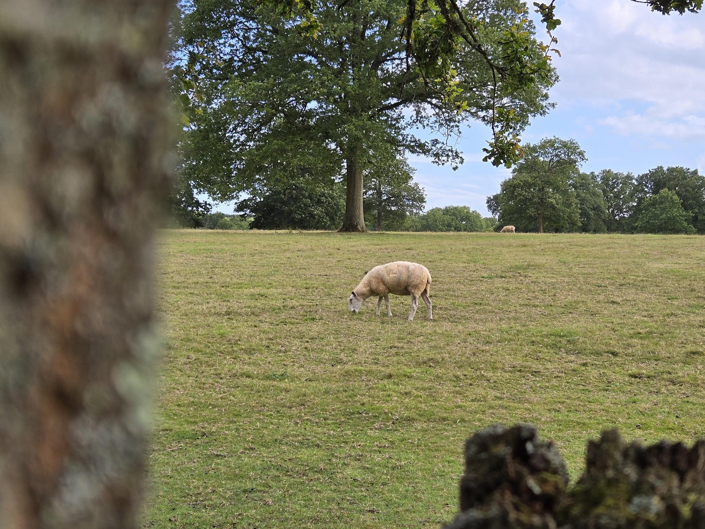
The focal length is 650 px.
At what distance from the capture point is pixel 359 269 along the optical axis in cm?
2006

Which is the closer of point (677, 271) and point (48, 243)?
point (48, 243)

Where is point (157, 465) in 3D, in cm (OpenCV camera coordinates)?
(-210, 216, 720)

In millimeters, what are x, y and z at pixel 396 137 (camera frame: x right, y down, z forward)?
(2352, -6787, 34458)

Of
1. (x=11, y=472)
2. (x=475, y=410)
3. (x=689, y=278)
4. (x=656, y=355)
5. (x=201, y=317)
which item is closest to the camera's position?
(x=11, y=472)

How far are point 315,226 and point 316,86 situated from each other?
32.7m

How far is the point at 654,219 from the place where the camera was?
6988cm

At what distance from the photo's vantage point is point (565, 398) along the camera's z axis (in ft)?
31.3

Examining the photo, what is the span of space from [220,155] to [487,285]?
734 inches

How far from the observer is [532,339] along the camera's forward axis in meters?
12.7

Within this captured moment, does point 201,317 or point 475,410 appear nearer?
point 475,410

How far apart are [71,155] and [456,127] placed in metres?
33.2

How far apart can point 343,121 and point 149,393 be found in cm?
3162

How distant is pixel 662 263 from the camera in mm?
21432

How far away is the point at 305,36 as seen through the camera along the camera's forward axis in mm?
7209

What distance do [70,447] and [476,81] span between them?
33.8 meters

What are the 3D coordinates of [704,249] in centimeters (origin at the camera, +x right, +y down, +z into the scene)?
(1375, -58, 2484)

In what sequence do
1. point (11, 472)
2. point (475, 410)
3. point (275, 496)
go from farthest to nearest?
1. point (475, 410)
2. point (275, 496)
3. point (11, 472)

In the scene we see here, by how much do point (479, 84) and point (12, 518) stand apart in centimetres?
3417

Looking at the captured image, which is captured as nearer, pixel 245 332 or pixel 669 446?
pixel 669 446

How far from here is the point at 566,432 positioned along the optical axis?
26.5ft

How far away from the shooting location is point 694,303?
15629 millimetres

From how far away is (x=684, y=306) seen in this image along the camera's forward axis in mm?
15404
